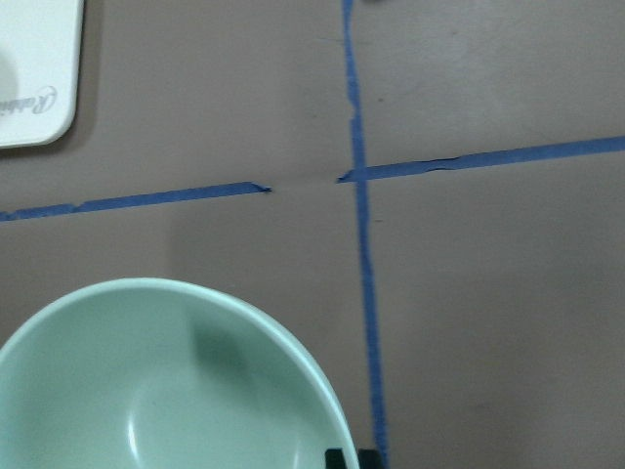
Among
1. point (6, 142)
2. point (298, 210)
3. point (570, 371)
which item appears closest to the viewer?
point (570, 371)

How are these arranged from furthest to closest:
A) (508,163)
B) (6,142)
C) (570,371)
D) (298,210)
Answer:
(6,142) > (298,210) > (508,163) > (570,371)

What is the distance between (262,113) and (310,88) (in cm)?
4.5

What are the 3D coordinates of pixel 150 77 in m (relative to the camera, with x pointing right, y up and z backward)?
(-0.150, 0.143, -0.417)

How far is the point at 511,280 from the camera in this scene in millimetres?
315

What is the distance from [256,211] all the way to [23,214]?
0.240m

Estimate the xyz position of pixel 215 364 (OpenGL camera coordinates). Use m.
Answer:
(-0.041, -0.055, -0.187)

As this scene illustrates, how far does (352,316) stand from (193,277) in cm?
13.8

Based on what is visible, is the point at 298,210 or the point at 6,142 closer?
the point at 298,210

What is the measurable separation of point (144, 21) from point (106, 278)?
0.243 m

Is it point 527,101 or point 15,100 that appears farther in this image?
point 15,100

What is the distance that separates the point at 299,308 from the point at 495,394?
0.151 m

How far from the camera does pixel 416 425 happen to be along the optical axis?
319mm

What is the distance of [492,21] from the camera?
0.342 meters

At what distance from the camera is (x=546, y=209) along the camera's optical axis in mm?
315

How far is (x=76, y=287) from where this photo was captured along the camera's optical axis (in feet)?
1.340

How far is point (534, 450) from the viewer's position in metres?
0.298

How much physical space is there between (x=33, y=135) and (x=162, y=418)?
370mm

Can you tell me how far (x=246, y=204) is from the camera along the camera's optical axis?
1.231 ft

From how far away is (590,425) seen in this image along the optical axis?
29.2cm

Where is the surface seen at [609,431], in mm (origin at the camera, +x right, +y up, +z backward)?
(190, -127, -288)

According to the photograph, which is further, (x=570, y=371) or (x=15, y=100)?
(x=15, y=100)

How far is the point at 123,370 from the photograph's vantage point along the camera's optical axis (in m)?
0.187
